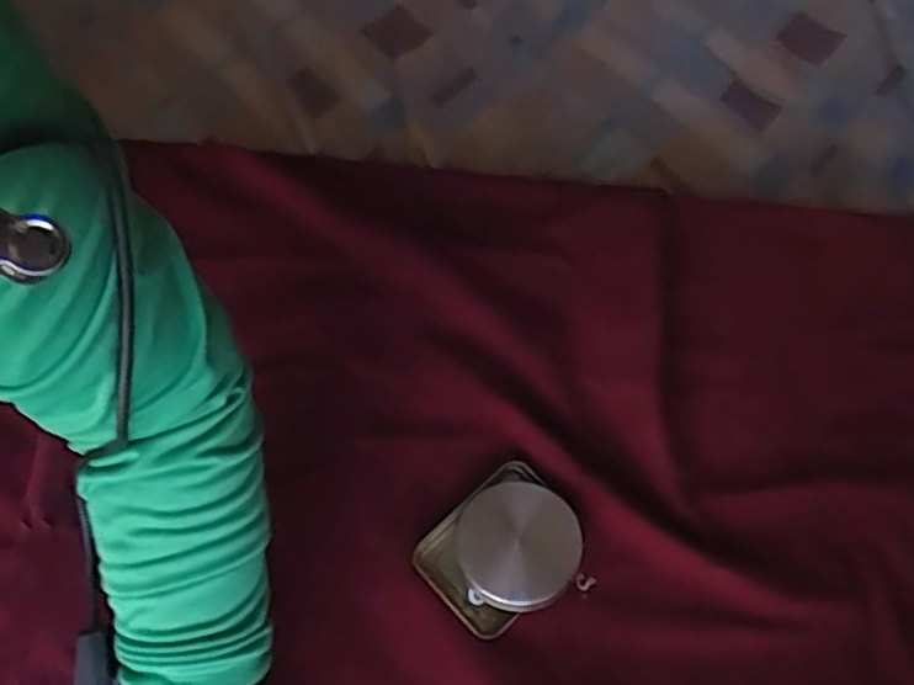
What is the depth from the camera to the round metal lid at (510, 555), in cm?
48.5
